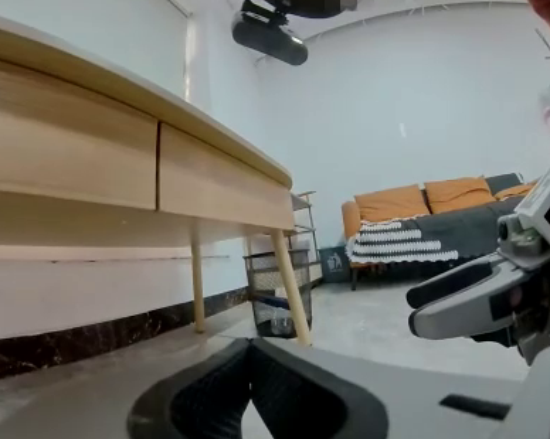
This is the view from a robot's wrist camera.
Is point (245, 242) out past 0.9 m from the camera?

Yes

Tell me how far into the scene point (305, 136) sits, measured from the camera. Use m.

2.127 m or so.

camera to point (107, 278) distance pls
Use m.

Approximately 0.517 m.

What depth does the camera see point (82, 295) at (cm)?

Looks like 43.5 cm.

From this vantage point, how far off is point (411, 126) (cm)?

About 177.2 cm from the camera.

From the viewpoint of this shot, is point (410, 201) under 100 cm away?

No

